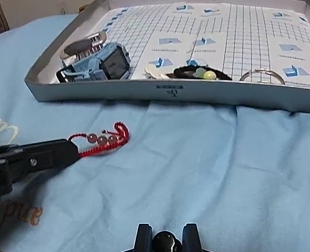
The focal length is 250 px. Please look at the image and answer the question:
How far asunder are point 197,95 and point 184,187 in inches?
3.77

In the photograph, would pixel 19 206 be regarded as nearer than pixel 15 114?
Yes

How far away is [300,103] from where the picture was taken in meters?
0.185

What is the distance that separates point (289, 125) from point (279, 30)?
0.179m

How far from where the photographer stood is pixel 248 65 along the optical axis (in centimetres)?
24.9

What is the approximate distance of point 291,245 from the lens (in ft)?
0.318

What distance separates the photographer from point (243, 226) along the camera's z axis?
0.374 feet

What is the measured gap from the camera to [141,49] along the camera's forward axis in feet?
0.996

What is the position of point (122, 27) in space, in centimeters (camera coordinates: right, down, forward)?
(-4.8, -15.0, 35.9)

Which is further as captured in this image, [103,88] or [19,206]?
[103,88]

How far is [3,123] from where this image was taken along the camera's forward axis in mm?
273

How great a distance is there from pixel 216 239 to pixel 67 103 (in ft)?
0.729

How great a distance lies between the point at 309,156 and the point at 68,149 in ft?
0.557

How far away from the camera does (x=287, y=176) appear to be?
13.1 cm

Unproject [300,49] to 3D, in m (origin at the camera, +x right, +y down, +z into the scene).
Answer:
(0.169, -0.098, 0.258)

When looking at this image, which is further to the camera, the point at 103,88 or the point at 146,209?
the point at 103,88

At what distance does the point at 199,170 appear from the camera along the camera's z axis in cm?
15.9

